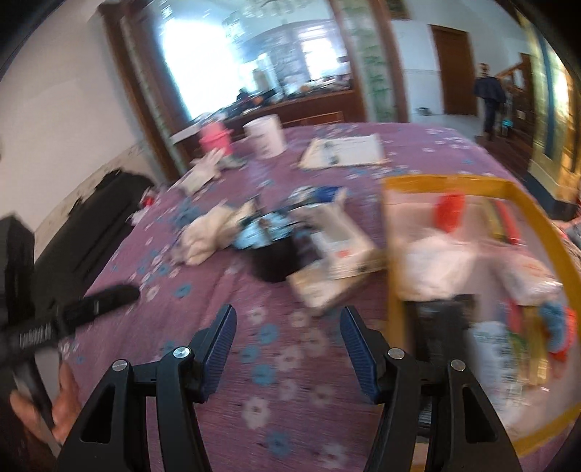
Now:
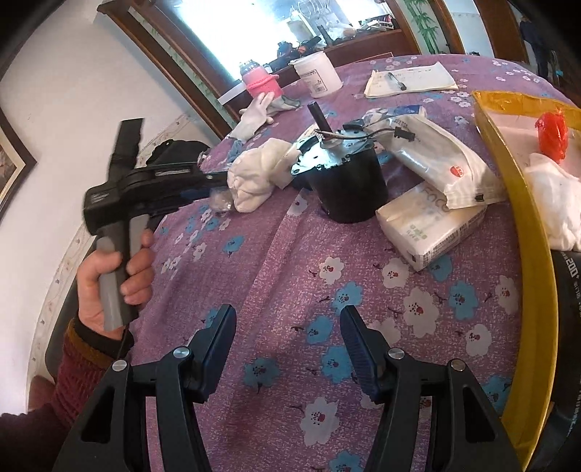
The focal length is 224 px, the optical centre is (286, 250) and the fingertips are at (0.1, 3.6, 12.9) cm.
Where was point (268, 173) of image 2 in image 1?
[213, 236]
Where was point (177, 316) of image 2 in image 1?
[136, 344]
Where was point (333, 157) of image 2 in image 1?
[263, 238]
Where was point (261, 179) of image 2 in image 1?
[208, 241]
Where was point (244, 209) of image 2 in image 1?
[192, 263]
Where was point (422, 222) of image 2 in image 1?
[320, 285]
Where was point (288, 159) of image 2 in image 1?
[229, 229]
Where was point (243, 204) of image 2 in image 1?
[191, 259]
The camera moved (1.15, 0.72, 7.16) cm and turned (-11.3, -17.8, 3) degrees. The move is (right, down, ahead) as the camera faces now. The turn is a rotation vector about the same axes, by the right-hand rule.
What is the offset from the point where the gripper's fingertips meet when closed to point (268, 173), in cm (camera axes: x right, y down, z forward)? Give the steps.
Same point in image 1: (213, 236)
Lens distortion: too large to triangulate
Depth: about 22.3 cm
Right of the camera: about -1.9 cm
Down from the camera: about -8.1 cm
Offset = (right, down, depth) - fingertips = (-1.9, -8.1, 22.3) - (0.1, 3.6, 12.9) = (-2.0, -11.7, 9.4) cm
Would closing now pinch that exact spot? no
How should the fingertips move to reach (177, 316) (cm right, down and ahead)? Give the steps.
Same point in image 1: (136, 344)
Lens distortion: too large to triangulate
Depth: about 21.6 cm
Right of the camera: about -12.0 cm
Down from the camera: about 7.2 cm
Offset = (right, down, depth) - fingertips = (-12.0, 7.2, 21.6) - (0.1, 3.6, 12.9) = (-12.1, 3.6, 8.7) cm
Would closing now pinch that exact spot? no
